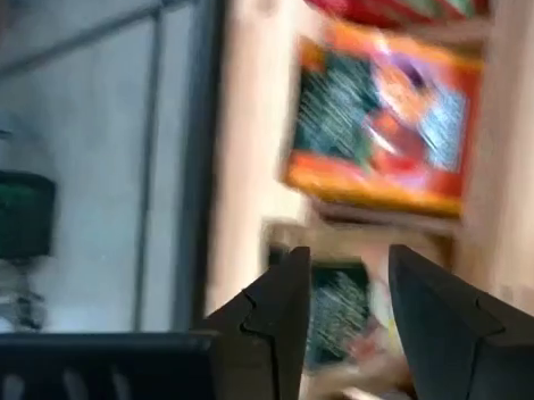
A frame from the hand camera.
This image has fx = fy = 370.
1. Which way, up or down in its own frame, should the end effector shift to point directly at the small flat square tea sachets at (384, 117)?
up
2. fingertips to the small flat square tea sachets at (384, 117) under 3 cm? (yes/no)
no
